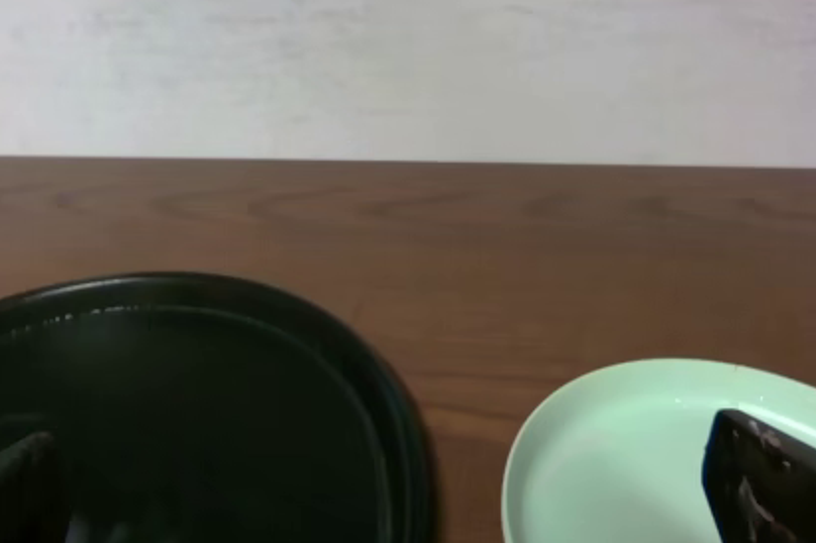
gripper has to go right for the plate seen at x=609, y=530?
yes
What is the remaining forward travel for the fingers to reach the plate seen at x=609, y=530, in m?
0.119 m
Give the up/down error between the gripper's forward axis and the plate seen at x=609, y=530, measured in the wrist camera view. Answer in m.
0.147 m down
